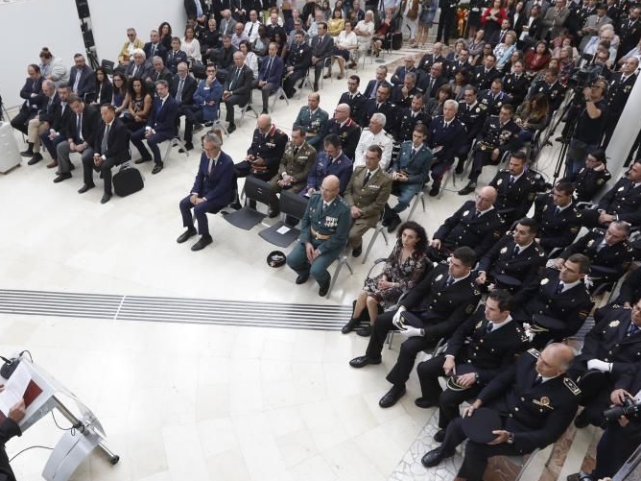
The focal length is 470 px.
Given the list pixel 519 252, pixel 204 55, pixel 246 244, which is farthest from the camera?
pixel 204 55

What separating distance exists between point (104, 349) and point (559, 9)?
12.0 metres

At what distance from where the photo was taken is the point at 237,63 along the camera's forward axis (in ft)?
27.3

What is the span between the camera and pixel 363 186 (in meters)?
5.43

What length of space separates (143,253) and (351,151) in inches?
122

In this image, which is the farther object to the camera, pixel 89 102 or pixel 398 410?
pixel 89 102

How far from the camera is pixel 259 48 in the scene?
10110 mm

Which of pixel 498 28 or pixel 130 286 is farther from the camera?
pixel 498 28

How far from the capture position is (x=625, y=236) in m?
4.47

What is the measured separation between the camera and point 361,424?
3.88 metres

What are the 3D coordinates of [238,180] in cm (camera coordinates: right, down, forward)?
(-124, -89, 699)

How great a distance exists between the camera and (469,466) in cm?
335

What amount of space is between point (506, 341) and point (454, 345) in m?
0.38

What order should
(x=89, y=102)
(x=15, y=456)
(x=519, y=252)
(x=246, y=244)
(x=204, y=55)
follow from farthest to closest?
(x=204, y=55) → (x=89, y=102) → (x=246, y=244) → (x=519, y=252) → (x=15, y=456)

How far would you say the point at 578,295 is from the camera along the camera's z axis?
13.2 ft

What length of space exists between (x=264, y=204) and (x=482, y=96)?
3.70 m

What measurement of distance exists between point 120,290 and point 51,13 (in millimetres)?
7397

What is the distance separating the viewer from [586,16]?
11.2 metres

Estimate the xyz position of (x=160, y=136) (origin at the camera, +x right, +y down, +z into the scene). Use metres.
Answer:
(-2.47, -1.60, 7.09)

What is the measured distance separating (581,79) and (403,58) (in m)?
5.75

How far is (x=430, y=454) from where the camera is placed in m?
3.62

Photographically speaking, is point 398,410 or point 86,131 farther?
point 86,131

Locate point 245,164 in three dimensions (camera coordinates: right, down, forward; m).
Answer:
(-1.04, -1.04, 6.40)
